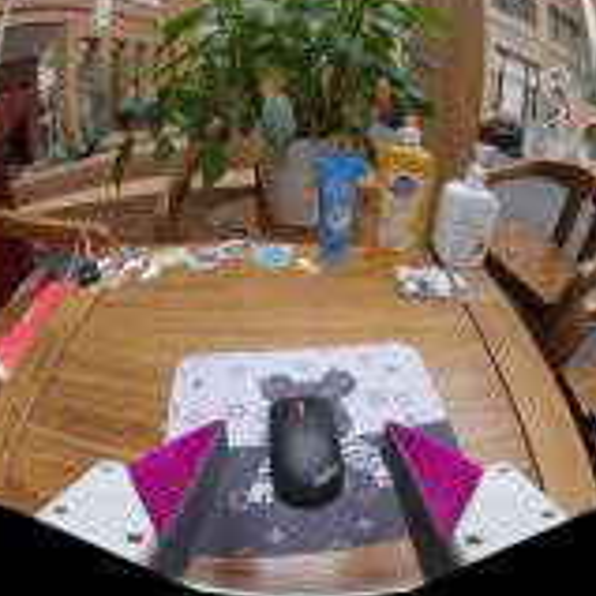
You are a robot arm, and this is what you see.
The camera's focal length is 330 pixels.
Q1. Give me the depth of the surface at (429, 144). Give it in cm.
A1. 134.3 centimeters

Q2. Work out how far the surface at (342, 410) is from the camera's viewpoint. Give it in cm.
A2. 28.3 centimeters

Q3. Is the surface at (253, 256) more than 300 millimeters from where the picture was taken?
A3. yes

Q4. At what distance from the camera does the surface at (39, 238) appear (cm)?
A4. 64.4 centimeters

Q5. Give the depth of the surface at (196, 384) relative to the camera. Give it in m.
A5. 0.304 meters

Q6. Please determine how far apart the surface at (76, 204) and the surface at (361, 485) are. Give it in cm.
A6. 188.7 centimeters

